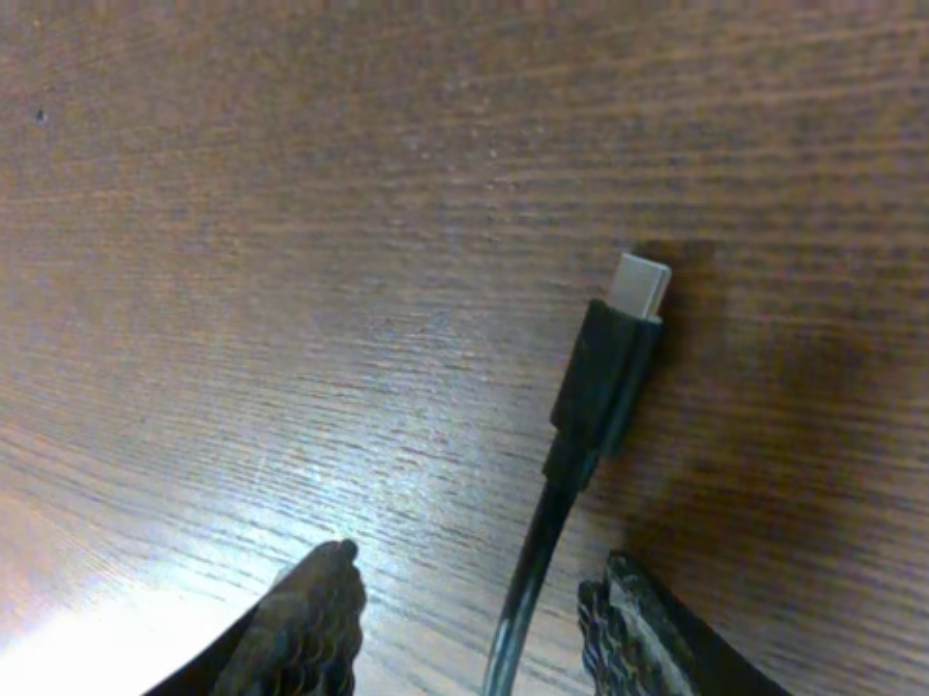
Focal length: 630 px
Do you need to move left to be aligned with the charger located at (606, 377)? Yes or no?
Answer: No
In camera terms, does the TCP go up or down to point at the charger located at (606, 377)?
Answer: Up
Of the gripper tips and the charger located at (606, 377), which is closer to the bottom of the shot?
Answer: The gripper tips
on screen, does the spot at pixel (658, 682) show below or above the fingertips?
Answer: Below
